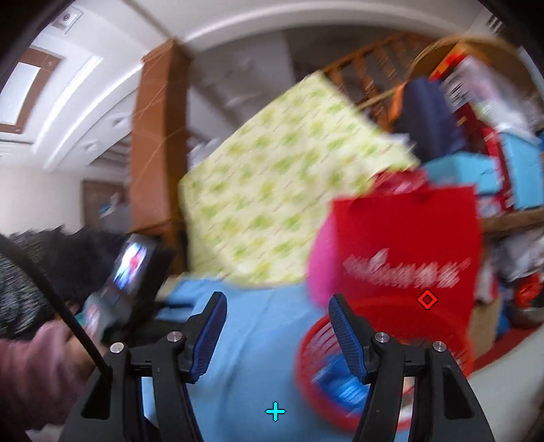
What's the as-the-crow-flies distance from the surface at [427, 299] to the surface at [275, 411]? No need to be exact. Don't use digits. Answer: Thirty-three centimetres.
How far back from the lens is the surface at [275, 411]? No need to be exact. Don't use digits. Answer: Twenty-six centimetres.
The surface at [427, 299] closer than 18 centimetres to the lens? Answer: No.
